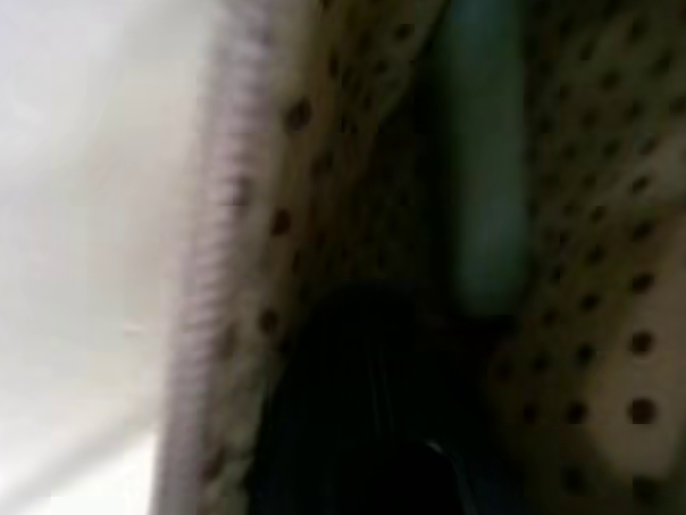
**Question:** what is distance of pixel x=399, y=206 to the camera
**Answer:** ~102 millimetres

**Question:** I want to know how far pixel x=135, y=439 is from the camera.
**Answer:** ~115 millimetres

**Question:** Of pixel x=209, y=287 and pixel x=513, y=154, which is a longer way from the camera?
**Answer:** Pixel x=513, y=154

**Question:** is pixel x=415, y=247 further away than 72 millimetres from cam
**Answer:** Yes

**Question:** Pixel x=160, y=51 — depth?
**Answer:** ~116 millimetres

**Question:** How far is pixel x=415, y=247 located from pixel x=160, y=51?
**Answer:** ~84 millimetres

